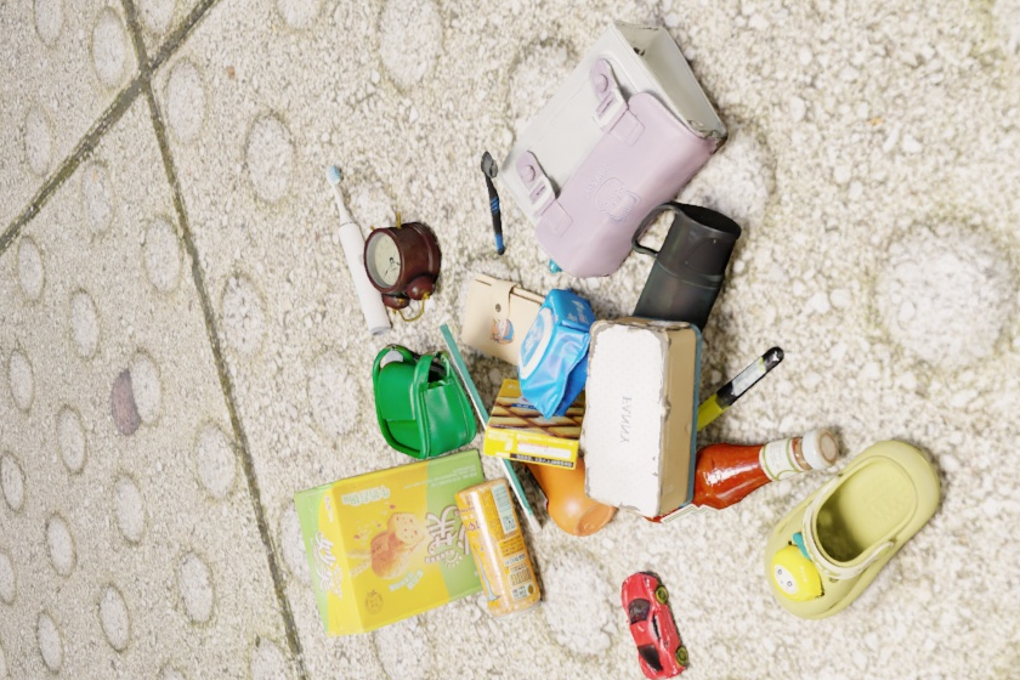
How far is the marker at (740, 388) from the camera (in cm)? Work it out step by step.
Opposite edges: (697, 421), (780, 347)
Actual span across the view ~ 10.1 cm
Span in pixels = sqrt((780 - 697)**2 + (421 - 347)**2) = 111 px
Focal length ~ 1110 px
Depth = focal length * actual span / span in pixels = 1110 * 10.1 / 111 = 101.0 cm
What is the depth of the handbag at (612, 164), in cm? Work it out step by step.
Opposite edges: (686, 58), (535, 238)
Actual span across the view ~ 21.6 cm
Span in pixels = sqrt((686 - 535)**2 + (238 - 58)**2) = 235 px
Depth = focal length * actual span / span in pixels = 1110 * 21.6 / 235 = 102.0 cm
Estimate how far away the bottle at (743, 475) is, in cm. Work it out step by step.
Opposite edges: (646, 518), (840, 442)
Actual span across the view ~ 18.5 cm
Span in pixels = sqrt((840 - 646)**2 + (518 - 442)**2) = 208 px
Depth = focal length * actual span / span in pixels = 1110 * 18.5 / 208 = 98.7 cm
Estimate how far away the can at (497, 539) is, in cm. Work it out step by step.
Opposite edges: (480, 483), (519, 612)
Actual span across the view ~ 14.6 cm
Span in pixels = sqrt((519 - 480)**2 + (612 - 483)**2) = 135 px
Depth = focal length * actual span / span in pixels = 1110 * 14.6 / 135 = 120.0 cm
